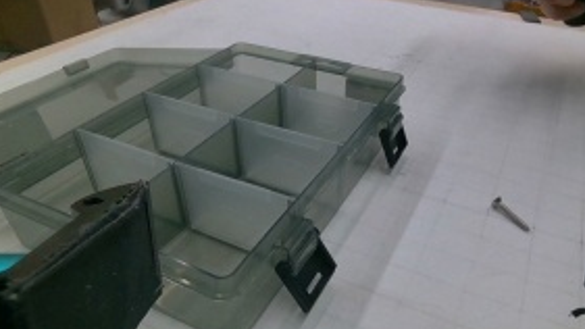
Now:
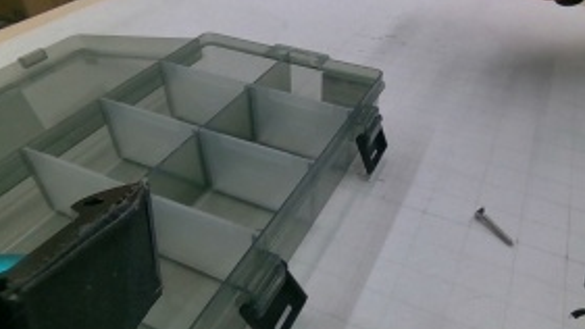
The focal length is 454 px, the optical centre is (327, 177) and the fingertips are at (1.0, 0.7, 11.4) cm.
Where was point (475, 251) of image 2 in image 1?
[493, 235]
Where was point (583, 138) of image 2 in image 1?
out of view
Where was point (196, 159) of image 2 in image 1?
[231, 145]
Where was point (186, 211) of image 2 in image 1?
[226, 181]
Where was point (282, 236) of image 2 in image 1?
[312, 209]
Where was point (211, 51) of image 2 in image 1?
[241, 59]
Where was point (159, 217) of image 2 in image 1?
[197, 192]
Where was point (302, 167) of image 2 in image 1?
[331, 149]
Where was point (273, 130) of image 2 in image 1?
[301, 125]
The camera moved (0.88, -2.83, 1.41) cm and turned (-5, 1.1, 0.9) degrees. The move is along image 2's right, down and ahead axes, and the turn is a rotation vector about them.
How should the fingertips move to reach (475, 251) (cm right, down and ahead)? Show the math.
Match in image 1: (493, 235)
Lens distortion: small
Corrected for the turn = (493, 235) rotated by (5, -1.1, -0.9) degrees = (483, 192)
Parallax in y = 192 - 251 = -59 px
Pixels from centre = 192 - 177 = 15 px
Depth = (focal length · move down - pixels from centre · move ahead) / parallax = (454 · (-2.83) - 15 · 1.41) / (-59) = (-1284.82 - 21.15) / (-59) = -1305.97 / (-59) = 22.1 cm
Right of the camera = (x - centre x) · depth / focal length = (475 - 327) · 22.1 / 454 = 7.2 cm
Down from the camera = (y - centre y) · depth / focal length = (251 - 177) · 22.1 / 454 = 3.6 cm
From the fingertips = (right, down, depth) - fingertips = (7.2, 3.6, 22.1) - (1.0, 0.7, 11.4) = (6.2, 2.9, 10.7) cm
Would closing now pinch that exact spot? no
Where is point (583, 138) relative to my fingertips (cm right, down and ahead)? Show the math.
Match in image 1: out of view, so can't triangulate
Depth by eye ≈ 30.0 cm
Right of the camera ≈ 17.1 cm
Down from the camera ≈ -2.6 cm
From the fingertips = (right, down, depth) - fingertips = (17.1, -2.6, 30.0) - (1.0, 0.7, 11.4) = (16.1, -3.3, 18.6) cm
Would closing now pinch that exact spot? no
